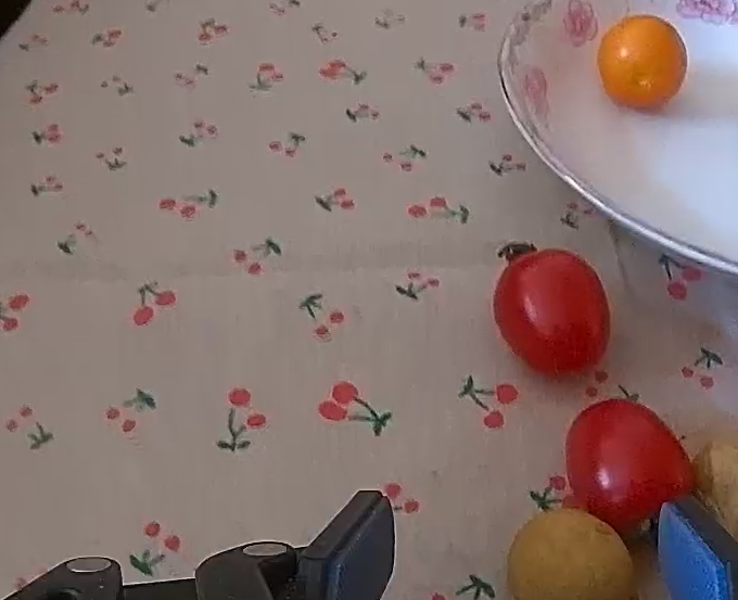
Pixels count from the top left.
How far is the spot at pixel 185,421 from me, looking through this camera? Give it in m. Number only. 0.211
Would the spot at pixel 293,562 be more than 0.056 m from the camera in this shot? yes
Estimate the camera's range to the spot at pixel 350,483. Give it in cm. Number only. 20.0
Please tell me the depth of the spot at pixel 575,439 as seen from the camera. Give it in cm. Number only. 18.7
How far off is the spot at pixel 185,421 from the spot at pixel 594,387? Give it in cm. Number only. 11.1
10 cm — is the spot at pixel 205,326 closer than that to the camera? no
